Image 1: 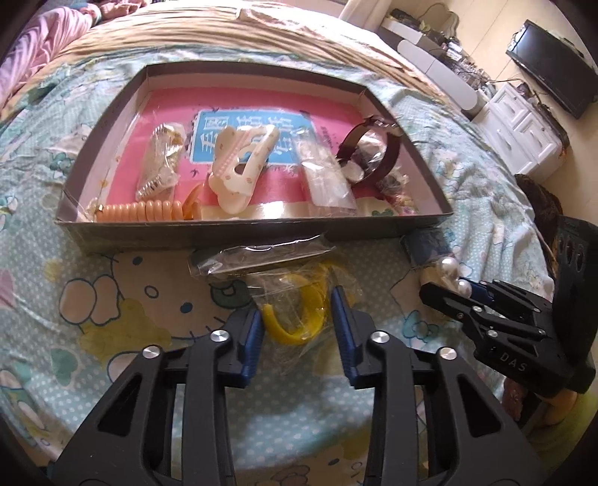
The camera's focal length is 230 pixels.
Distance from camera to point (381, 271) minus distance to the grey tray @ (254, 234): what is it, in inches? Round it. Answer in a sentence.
In this image, point (381, 271) is behind the grey tray @ (254, 234) by roughly 2 inches.
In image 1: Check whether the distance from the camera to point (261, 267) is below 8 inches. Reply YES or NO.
YES
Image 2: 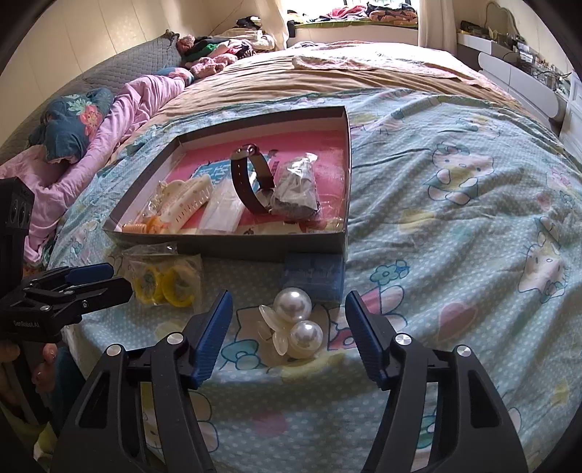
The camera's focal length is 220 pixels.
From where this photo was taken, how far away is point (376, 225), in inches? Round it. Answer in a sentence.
From the viewpoint of this photo, point (376, 225) is 7 inches away.
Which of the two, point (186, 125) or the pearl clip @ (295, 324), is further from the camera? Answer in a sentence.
For point (186, 125) versus the pearl clip @ (295, 324), the deeper object is point (186, 125).
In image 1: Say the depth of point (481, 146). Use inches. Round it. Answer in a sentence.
The camera sees point (481, 146) at a depth of 18 inches.
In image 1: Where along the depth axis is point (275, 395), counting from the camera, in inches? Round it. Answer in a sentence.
The distance between the camera and point (275, 395) comes out to 4 inches.
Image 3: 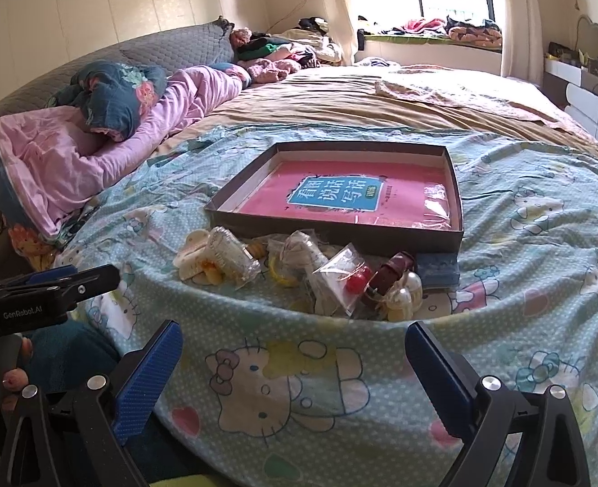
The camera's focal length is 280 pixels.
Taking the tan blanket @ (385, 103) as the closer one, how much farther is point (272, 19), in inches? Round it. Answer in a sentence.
The offset in depth of point (272, 19) relative to the tan blanket @ (385, 103) is 61 inches.
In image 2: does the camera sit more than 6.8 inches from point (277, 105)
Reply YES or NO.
YES
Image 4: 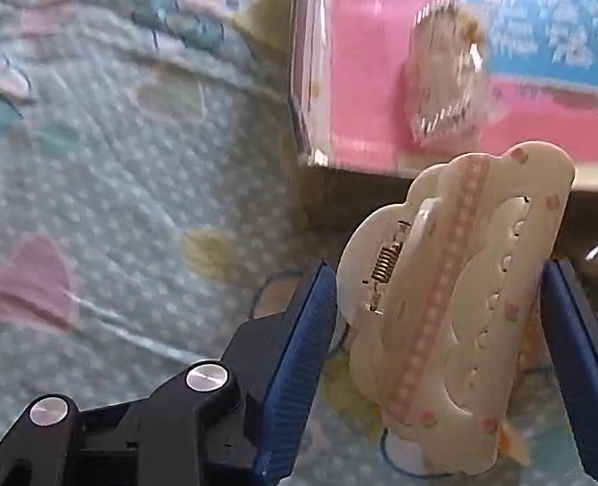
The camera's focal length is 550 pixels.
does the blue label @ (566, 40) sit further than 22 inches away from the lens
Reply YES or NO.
NO
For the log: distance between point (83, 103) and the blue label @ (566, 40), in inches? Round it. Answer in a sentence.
Measured point to point, point (83, 103) and the blue label @ (566, 40) are 9 inches apart.
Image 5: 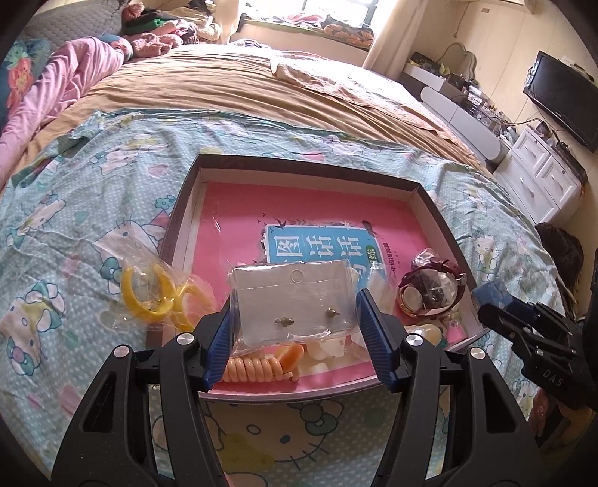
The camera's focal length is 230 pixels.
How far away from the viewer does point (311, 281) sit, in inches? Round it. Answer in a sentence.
From the lens, point (311, 281) is about 5 inches away.
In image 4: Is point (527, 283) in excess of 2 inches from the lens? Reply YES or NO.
YES
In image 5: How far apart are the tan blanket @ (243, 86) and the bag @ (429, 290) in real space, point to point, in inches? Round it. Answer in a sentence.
From the tan blanket @ (243, 86) to the bag @ (429, 290) it is 24 inches.
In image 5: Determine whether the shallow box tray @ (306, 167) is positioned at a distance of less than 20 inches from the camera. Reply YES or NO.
YES
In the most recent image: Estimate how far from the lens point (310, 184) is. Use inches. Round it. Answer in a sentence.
The z-distance from the camera to point (310, 184) is 11 inches.
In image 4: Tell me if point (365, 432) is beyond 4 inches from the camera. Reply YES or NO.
YES
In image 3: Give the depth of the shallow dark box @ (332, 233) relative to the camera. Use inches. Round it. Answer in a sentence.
Looking through the camera, the shallow dark box @ (332, 233) is about 11 inches away.
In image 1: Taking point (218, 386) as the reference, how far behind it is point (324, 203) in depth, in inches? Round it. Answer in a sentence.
The camera's distance to point (324, 203) is greater than its distance to point (218, 386) by 4 inches.
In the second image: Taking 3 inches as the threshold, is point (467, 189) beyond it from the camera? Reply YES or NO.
YES
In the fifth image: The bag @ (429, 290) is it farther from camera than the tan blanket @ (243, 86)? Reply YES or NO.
NO
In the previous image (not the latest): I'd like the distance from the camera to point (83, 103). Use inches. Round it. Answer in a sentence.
Seen from the camera, point (83, 103) lies at a depth of 8 inches.
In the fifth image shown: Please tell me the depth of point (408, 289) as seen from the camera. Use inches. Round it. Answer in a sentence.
The z-distance from the camera to point (408, 289) is 8 inches.
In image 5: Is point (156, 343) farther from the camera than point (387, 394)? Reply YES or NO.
NO
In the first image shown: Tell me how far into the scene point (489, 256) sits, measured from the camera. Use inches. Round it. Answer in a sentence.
From the lens, point (489, 256) is about 9 inches away.
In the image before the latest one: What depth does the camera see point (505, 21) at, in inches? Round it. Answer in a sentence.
The distance between the lens and point (505, 21) is 9 inches.
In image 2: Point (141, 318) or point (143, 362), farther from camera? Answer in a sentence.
In terms of distance to the camera, between point (141, 318) and point (143, 362) the larger belongs to point (141, 318).
